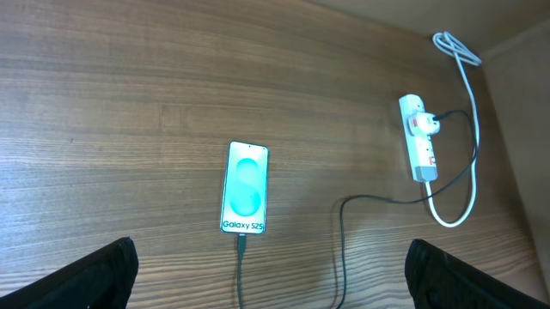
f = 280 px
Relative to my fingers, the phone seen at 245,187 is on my left.
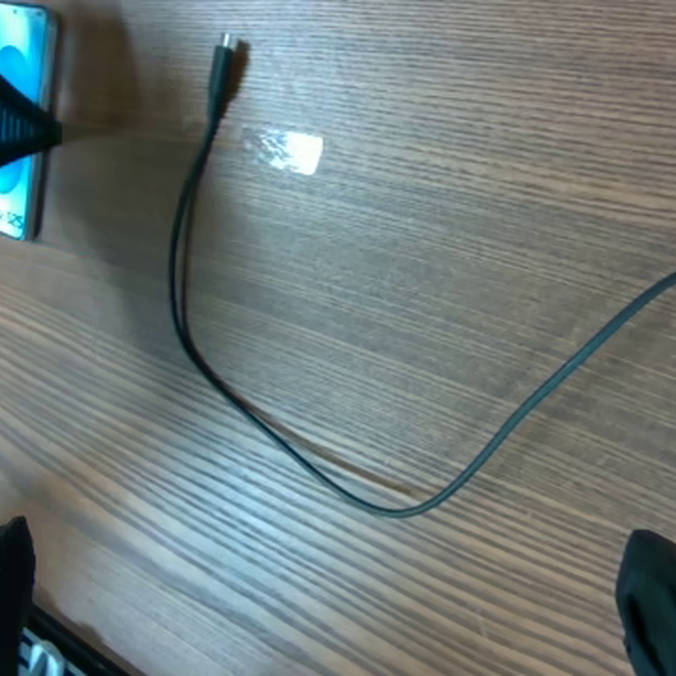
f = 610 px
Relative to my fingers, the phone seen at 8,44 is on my left.
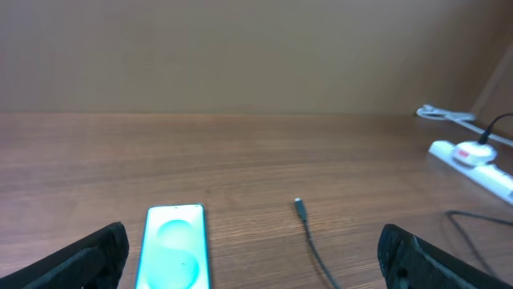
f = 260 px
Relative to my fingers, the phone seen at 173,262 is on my left.
